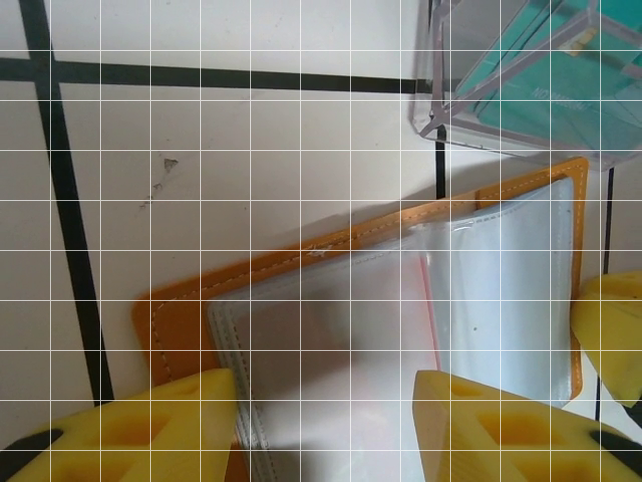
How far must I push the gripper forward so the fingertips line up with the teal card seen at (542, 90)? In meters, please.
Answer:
0.044
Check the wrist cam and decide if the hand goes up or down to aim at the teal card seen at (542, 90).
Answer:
up
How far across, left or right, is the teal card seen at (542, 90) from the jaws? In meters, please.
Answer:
0.058 right
